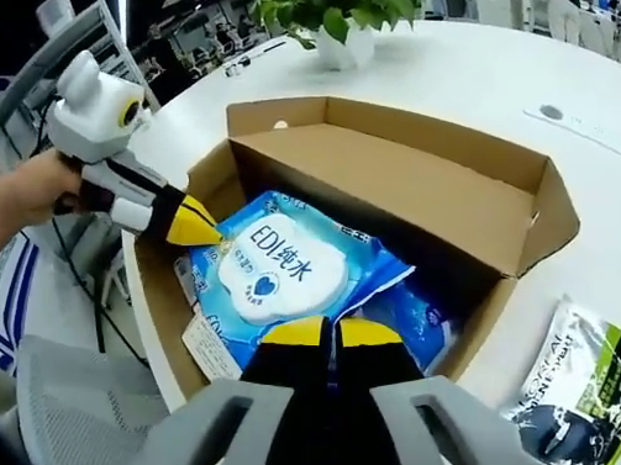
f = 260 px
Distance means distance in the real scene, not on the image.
Straight-line distance, point <169, 385> to point <216, 213>: 21.0 centimetres.
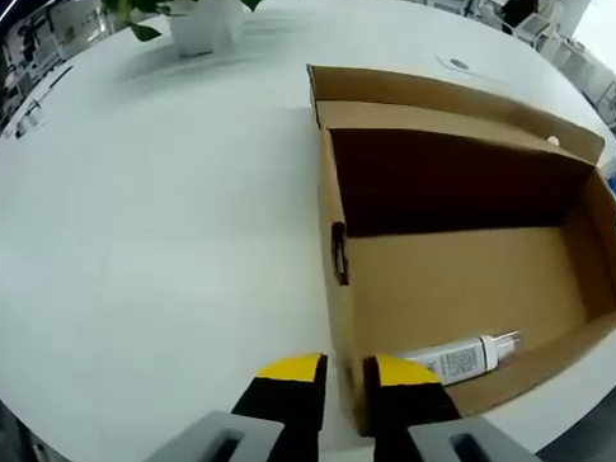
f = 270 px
Straight-line distance, point <553, 187> to point <417, 27>: 55.8 centimetres.
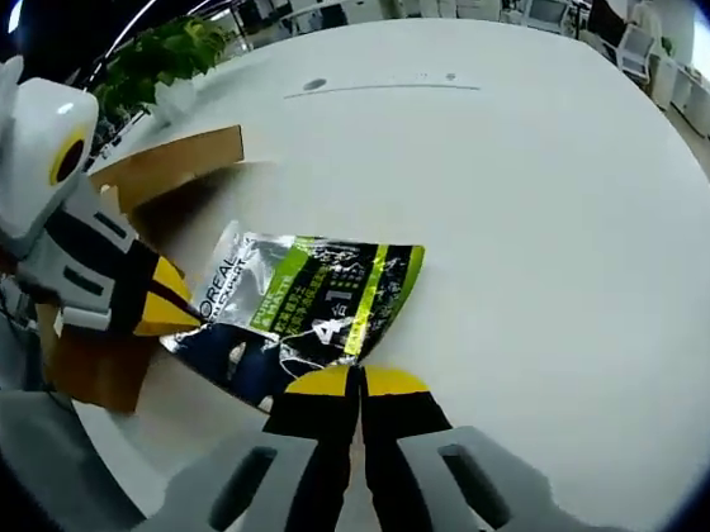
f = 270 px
Straight-line distance, point <322, 314> to point <342, 221>: 7.8 centimetres.
